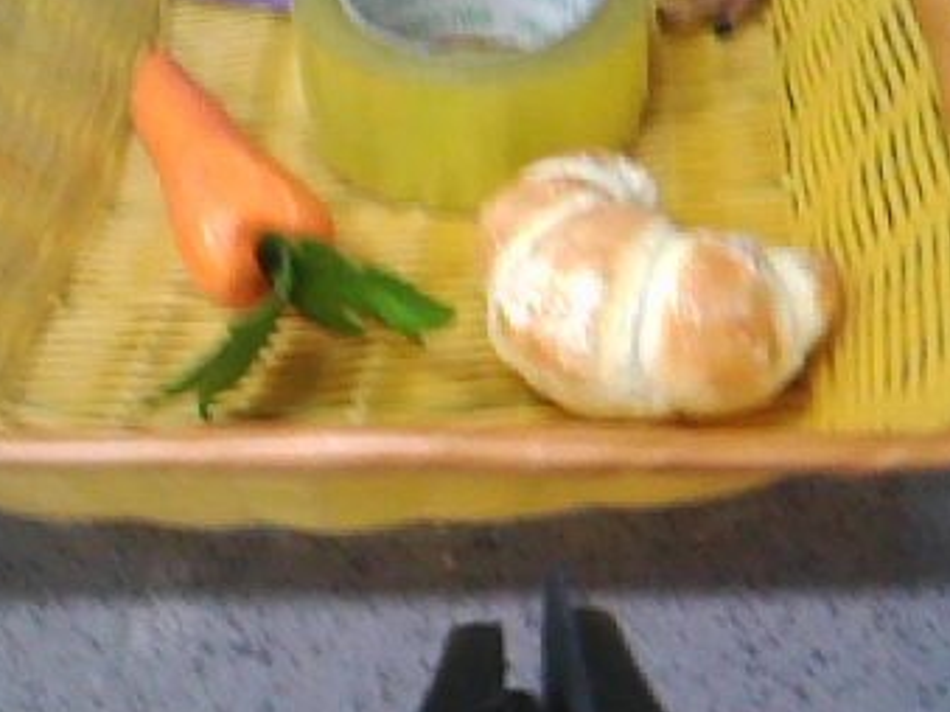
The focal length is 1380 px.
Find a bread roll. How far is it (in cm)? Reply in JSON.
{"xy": [626, 312], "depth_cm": 32.2}
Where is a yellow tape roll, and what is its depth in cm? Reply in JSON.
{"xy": [472, 23], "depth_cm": 47.4}
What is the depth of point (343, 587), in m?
0.34
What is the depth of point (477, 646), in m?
0.11
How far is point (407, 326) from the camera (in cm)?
34.4
